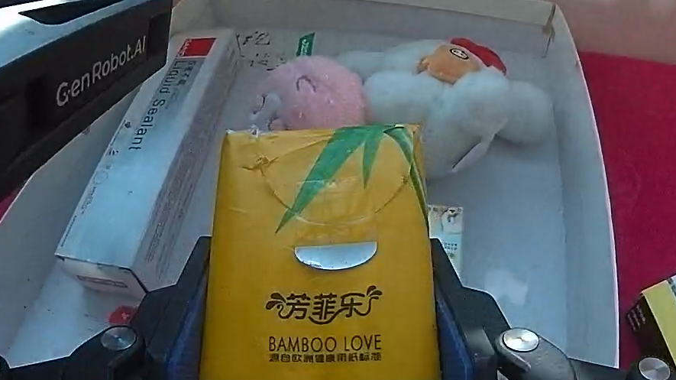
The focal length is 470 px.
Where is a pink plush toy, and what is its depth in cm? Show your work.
Pixel: (308, 92)
Edges: (258, 93), (364, 91)
Span in pixels = sqrt((364 - 258)^2 + (93 - 91)^2) = 106 px
Real span: about 4.4 cm
Distance from the camera = focal length * real span / span in pixels = 470 * 4.4 / 106 = 19.5 cm
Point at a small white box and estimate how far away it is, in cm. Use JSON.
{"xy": [117, 245], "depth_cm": 18.2}
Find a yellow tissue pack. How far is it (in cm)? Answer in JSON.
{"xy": [321, 327], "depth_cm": 8.8}
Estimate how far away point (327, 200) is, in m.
0.104
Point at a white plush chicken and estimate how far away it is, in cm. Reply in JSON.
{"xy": [452, 89], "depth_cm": 18.9}
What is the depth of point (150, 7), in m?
0.089
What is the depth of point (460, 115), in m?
0.186
